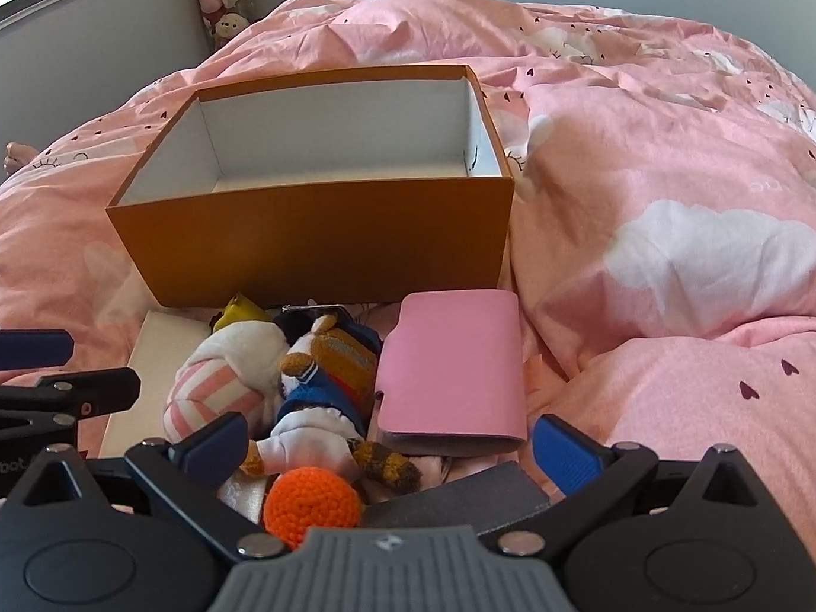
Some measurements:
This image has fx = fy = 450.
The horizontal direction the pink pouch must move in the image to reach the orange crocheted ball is left.
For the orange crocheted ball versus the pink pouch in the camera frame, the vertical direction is down.
